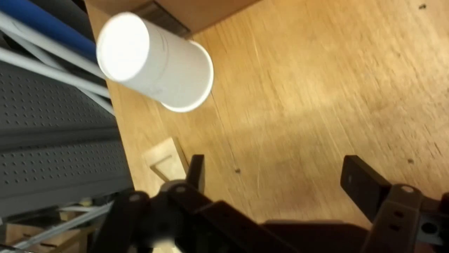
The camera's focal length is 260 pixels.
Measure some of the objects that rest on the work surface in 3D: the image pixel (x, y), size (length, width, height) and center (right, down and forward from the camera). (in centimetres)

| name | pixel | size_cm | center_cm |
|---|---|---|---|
| white paper cup | [134, 52] | [7.2, 6.8, 11.3] | [-6.2, -6.3, 27.8] |

